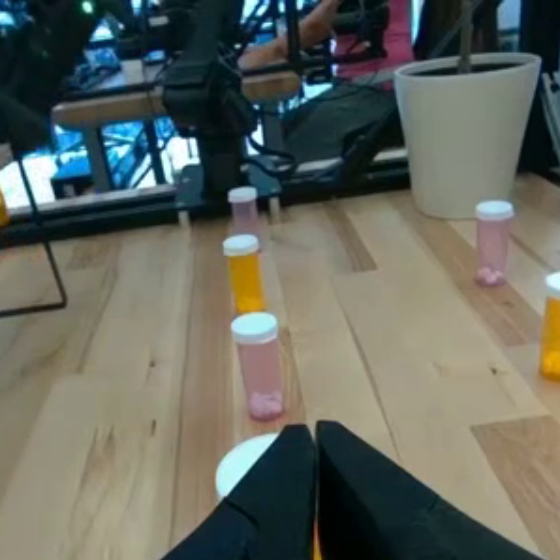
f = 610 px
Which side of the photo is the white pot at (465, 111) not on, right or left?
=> Left
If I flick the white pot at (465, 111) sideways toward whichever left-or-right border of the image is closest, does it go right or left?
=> Right
